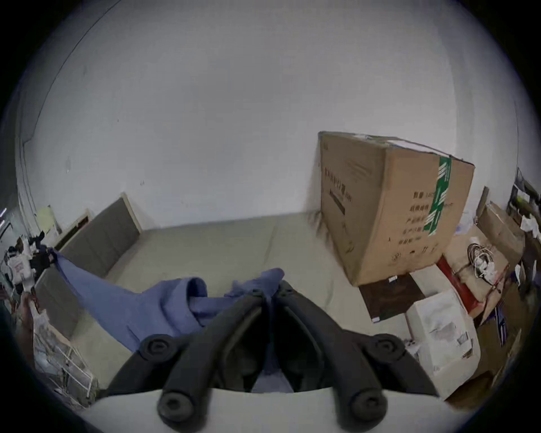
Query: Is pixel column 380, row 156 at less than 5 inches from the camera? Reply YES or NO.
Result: NO
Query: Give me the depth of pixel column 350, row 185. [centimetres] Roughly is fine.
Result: 51 centimetres
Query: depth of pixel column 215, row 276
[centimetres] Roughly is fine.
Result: 65 centimetres
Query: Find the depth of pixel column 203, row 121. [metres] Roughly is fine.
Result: 0.76 metres
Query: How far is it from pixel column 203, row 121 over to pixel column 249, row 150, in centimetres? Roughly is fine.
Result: 32 centimetres
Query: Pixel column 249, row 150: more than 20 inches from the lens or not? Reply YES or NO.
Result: YES
